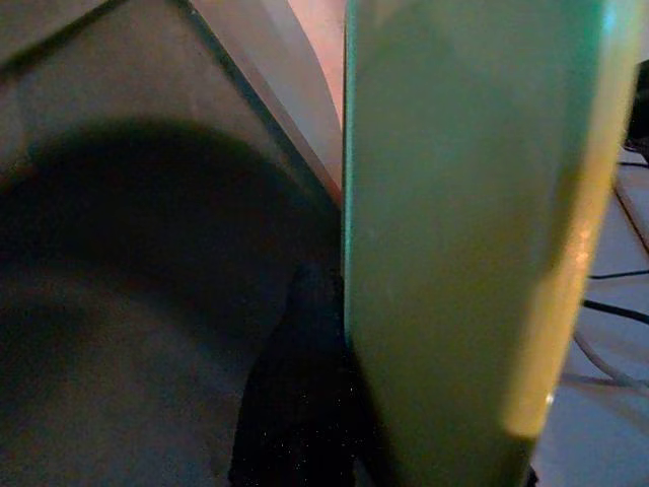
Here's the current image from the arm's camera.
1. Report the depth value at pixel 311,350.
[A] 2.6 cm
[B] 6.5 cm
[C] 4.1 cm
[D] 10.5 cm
[B] 6.5 cm
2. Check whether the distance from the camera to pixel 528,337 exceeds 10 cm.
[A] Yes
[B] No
[B] No
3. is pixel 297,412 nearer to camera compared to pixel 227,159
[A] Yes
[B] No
[A] Yes
